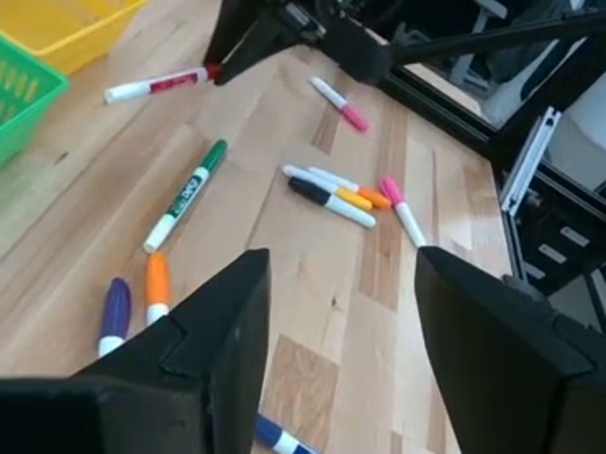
### Picture this frame reflected across its vertical center line. On which side of the orange marker located at x=156, y=264, left or right, does the blue-capped marker located at x=272, y=436 land?
(A) right
(B) left
B

### On the horizontal interval spanning the centers of the blue-capped marker located at x=272, y=436 and the orange marker located at x=156, y=264, which end, right or left, is the blue-capped marker located at x=272, y=436 at?
(A) right
(B) left
A

### If this picture were projected onto a screen, which side would the green-capped marker located at x=207, y=167 be on for the audience in front: left or right?
(A) right
(B) left
B

### Cutting away the image from the top down, is the blue-capped marker located at x=272, y=436 gone before the orange marker located at x=156, y=264?
(A) yes
(B) no
B

